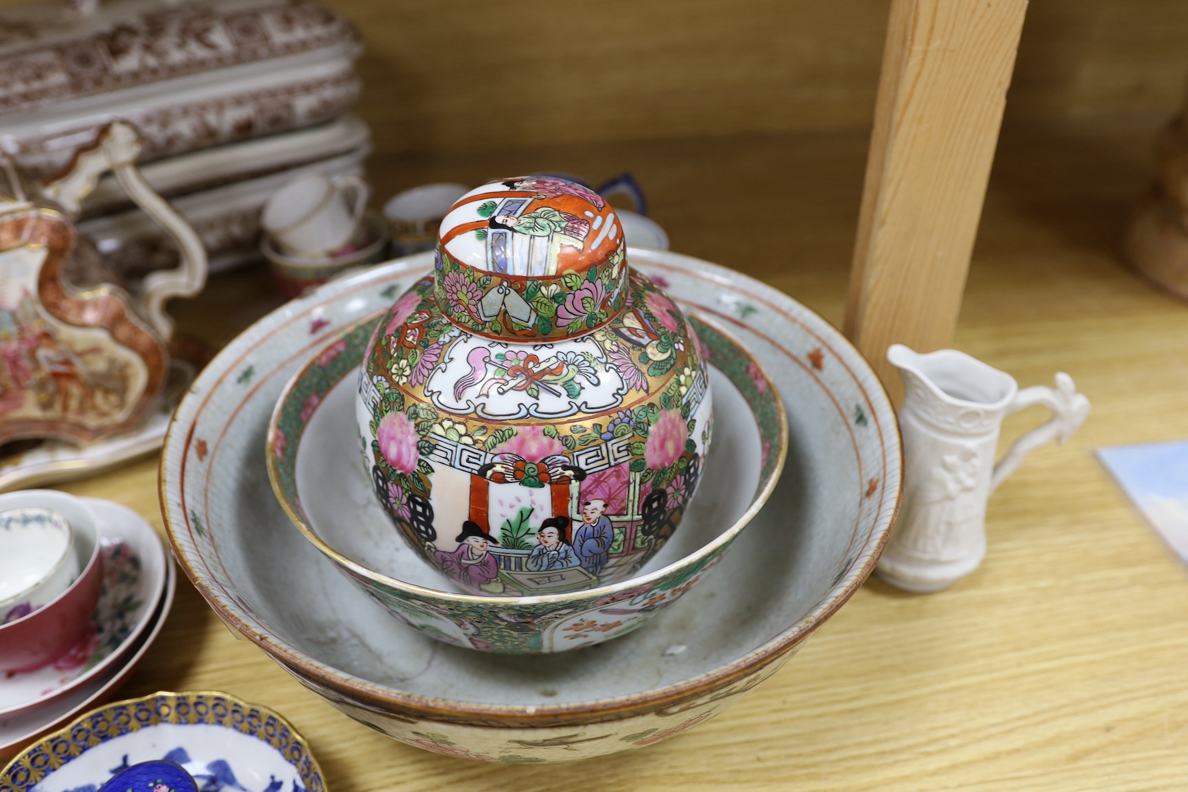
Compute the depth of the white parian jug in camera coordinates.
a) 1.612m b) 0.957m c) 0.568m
c)

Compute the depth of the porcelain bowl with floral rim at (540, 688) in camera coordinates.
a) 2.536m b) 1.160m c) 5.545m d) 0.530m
d)

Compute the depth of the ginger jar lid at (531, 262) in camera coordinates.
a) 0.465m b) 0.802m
a)

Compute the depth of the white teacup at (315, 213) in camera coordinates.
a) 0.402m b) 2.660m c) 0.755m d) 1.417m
c)

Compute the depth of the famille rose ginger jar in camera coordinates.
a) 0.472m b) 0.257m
a)

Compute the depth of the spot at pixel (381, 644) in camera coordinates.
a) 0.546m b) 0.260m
a)

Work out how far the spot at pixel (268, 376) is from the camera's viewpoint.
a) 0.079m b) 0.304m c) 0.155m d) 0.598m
d)

